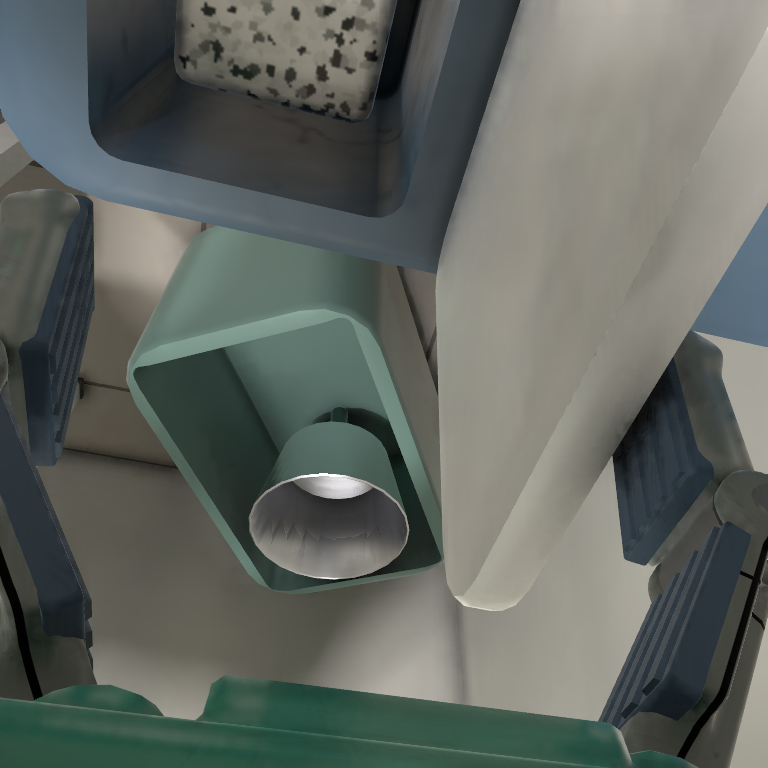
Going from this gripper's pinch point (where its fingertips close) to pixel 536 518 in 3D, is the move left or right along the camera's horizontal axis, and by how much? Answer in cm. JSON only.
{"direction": "right", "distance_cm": 3.0}

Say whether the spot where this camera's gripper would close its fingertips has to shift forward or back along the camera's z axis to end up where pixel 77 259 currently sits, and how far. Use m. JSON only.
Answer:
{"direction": "back", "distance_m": 0.021}

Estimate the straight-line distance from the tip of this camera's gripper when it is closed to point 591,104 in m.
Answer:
0.059

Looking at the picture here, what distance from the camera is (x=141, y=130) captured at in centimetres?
29.0

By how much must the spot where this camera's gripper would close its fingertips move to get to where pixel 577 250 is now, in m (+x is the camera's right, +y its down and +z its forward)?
(0.035, -0.014, -0.005)

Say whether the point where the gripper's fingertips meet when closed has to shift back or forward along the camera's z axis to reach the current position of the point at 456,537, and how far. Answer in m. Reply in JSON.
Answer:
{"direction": "forward", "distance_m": 0.033}

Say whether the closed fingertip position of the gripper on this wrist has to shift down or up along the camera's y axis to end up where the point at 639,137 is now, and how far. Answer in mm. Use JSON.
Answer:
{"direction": "up", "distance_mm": 27}

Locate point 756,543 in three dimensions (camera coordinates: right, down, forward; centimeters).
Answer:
(4.8, 2.0, 9.0)

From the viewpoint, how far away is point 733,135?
8.6 cm

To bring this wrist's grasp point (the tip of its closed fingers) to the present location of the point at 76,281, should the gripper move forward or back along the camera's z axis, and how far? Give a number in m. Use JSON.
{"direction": "back", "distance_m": 0.024}

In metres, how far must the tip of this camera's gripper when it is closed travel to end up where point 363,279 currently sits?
0.594

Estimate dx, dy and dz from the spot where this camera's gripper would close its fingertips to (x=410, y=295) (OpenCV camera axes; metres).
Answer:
(0.037, -0.110, 0.822)

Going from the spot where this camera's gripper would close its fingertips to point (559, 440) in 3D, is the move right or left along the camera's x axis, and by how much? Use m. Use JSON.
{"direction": "right", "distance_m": 0.031}

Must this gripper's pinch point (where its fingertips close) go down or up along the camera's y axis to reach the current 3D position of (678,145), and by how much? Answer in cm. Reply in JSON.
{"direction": "up", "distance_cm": 2.2}

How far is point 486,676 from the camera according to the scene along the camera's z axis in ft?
2.935

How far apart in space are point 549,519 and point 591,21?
0.101 metres

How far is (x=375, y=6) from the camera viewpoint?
0.272m

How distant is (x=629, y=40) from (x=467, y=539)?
100 millimetres

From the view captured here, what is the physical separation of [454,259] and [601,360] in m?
0.139

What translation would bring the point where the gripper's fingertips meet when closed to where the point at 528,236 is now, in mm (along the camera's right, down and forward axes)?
(33, -23, 28)
